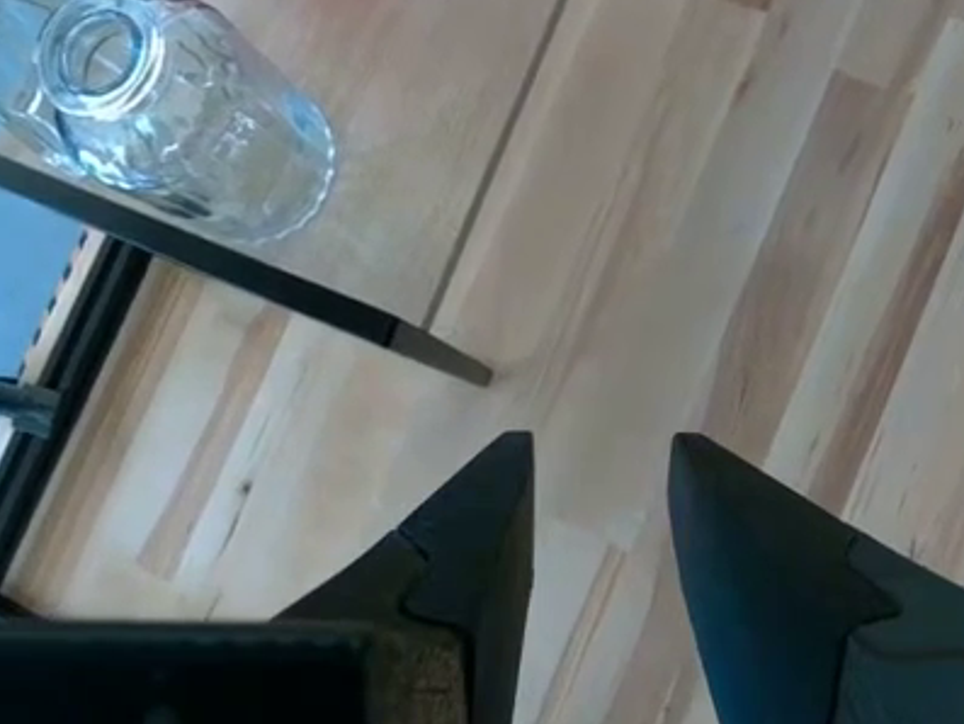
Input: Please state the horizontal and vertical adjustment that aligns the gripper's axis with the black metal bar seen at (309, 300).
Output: left by 3.3 in / down by 0.8 in
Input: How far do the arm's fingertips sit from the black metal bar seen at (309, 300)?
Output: 6.6 in
